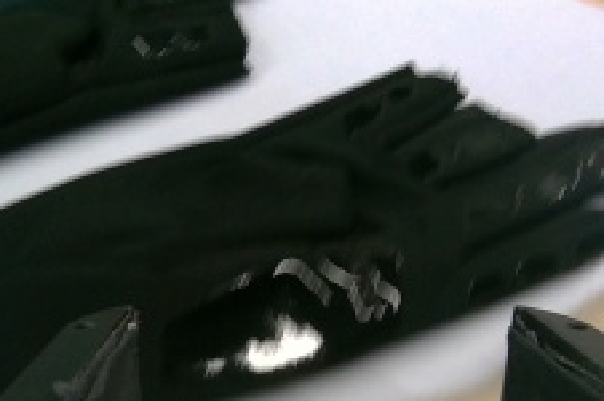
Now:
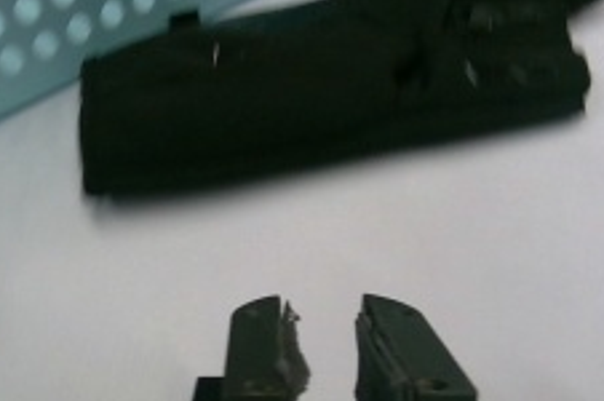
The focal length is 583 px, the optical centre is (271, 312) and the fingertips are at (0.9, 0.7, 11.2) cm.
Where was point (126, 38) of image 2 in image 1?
out of view
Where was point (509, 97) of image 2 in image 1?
[177, 64]
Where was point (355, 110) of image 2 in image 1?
[31, 90]
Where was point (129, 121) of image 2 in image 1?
out of view
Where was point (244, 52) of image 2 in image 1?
out of view
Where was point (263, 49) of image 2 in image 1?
out of view
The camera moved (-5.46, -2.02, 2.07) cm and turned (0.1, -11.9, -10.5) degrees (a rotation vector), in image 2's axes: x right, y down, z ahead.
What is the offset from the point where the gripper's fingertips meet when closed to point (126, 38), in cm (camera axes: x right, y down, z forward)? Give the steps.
Same point in image 1: out of view, so can't triangulate
Depth ~ 24.9 cm
Right of the camera = (x - centre x) * depth / focal length = (126 - 271) * 24.9 / 583 = -6.2 cm
Down from the camera = (y - centre y) * depth / focal length = (38 - 312) * 24.9 / 583 = -11.7 cm
Offset = (right, down, depth) - fingertips = (-6.2, -11.7, 24.9) - (0.9, 0.7, 11.2) = (-7.1, -12.4, 13.7) cm
If I closed now, would that point be between the fingertips? no
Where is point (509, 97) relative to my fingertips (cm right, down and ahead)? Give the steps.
Same point in image 1: (177, 64)
Lens distortion: small
Without the rotation = (177, 64) rotated by (-0.1, 11.9, 10.5) degrees = (345, 64)
Parallax in x = 345 - 509 = -164 px
Pixels from centre = 345 - 271 = 74 px
Depth = (focal length * move right - pixels from centre * move ahead) / parallax = (583 * (-5.46) - 74 * 2.07) / (-164) = (-3183.18 - 153.18) / (-164) = -3336.36 / (-164) = 20.3 cm
Right of the camera = (x - centre x) * depth / focal length = (509 - 271) * 20.3 / 583 = 8.3 cm
Down from the camera = (y - centre y) * depth / focal length = (97 - 312) * 20.3 / 583 = -7.5 cm
Offset = (right, down, depth) - fingertips = (8.3, -7.5, 20.3) - (0.9, 0.7, 11.2) = (7.4, -8.2, 9.1) cm
If I closed now, would that point be between the fingertips? no
